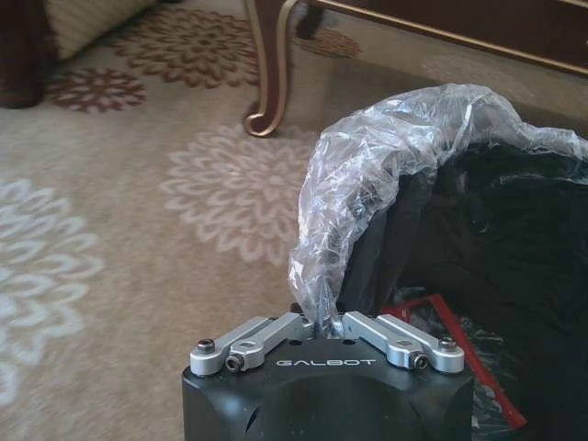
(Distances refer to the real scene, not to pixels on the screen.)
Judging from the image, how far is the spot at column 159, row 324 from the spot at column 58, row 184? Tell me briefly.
Approximately 35.0cm.
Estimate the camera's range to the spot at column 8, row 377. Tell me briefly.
About 43.5cm.
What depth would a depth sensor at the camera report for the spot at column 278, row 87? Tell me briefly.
It's roughly 77.7cm from the lens.
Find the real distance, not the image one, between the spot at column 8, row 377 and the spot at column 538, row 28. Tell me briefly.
Close to 94.7cm.
